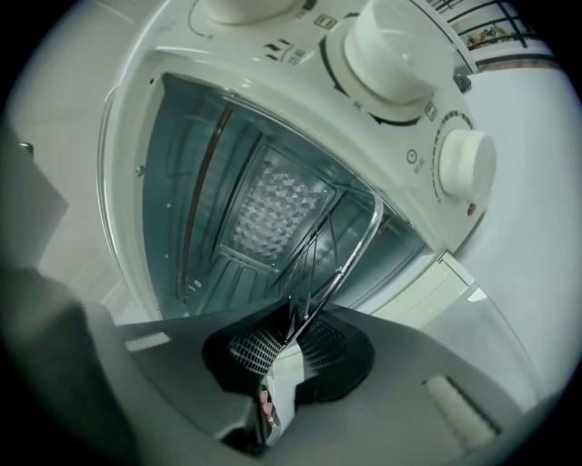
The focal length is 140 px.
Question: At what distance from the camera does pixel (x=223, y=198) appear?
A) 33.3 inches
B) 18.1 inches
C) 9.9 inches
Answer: C)

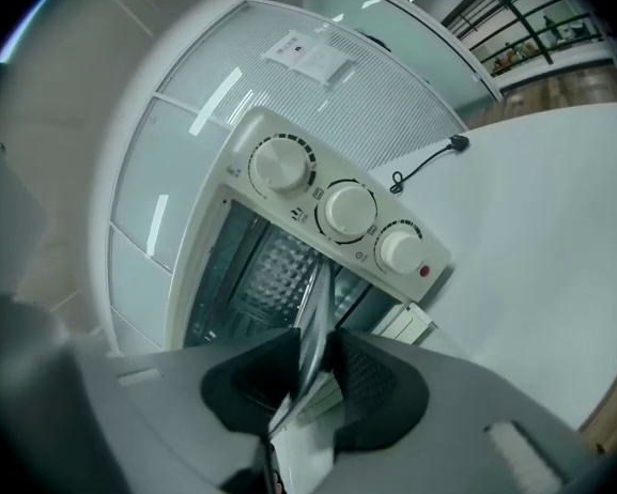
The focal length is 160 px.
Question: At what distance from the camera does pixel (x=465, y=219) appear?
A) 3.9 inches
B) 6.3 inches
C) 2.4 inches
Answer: B)

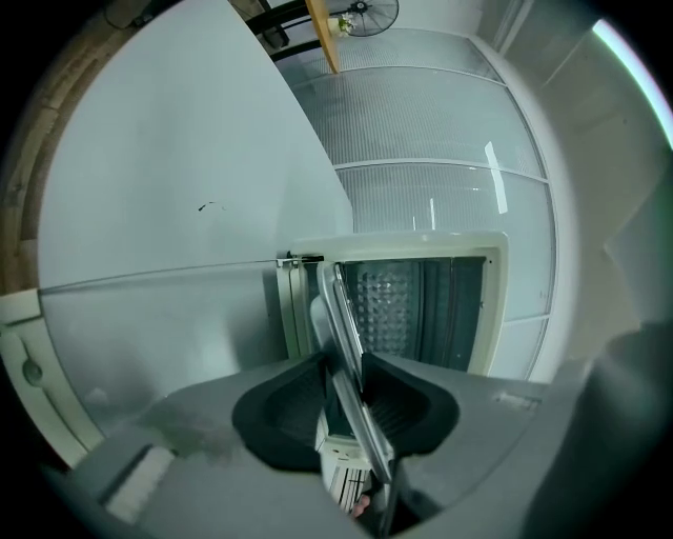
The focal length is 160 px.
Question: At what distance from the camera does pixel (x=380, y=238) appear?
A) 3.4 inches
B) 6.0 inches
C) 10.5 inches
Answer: B)

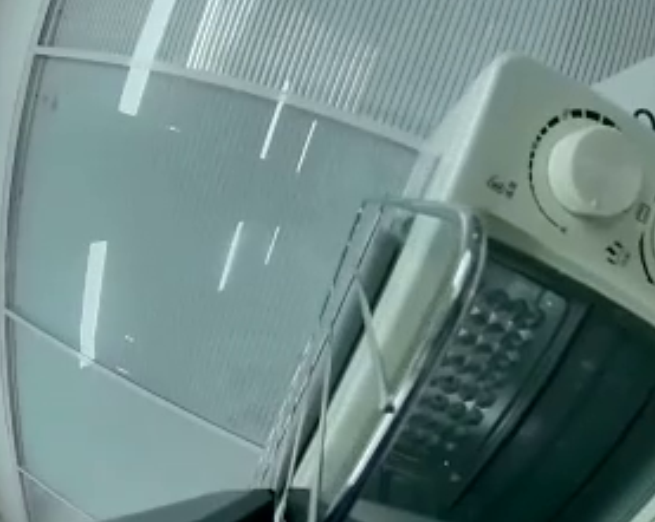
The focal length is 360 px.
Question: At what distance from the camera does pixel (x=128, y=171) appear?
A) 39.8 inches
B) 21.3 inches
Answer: A)

